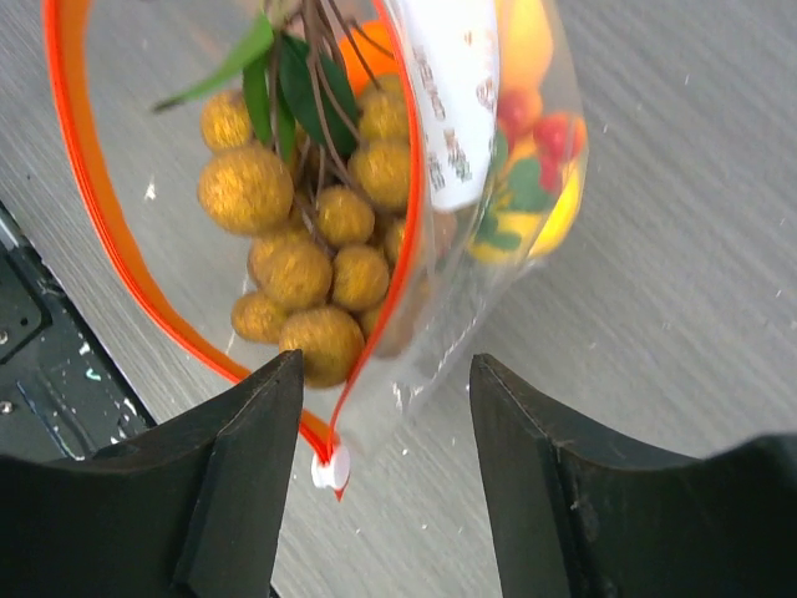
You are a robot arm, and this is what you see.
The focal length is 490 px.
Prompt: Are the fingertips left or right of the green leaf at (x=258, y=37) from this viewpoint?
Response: right

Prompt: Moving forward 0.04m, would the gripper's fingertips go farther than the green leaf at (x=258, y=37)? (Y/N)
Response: N

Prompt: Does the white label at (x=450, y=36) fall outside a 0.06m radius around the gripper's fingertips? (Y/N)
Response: Y

